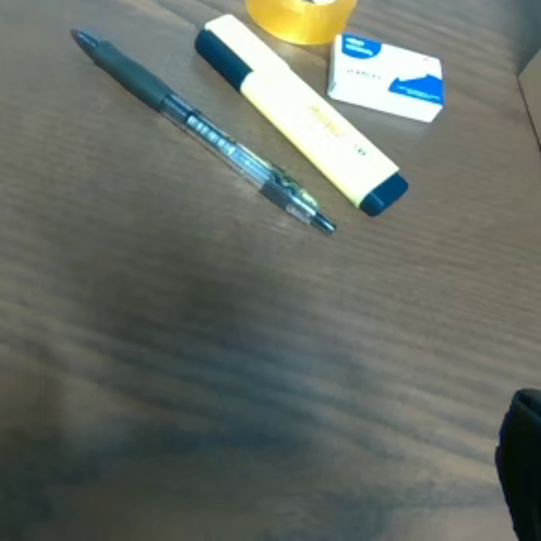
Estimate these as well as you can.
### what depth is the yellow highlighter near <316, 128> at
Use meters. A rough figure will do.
approx. 0.25 meters

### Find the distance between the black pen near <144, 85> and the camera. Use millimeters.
approx. 255 millimeters

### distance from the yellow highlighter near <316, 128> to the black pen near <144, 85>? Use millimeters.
approx. 75 millimeters

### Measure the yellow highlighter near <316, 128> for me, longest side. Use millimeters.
approx. 116 millimeters

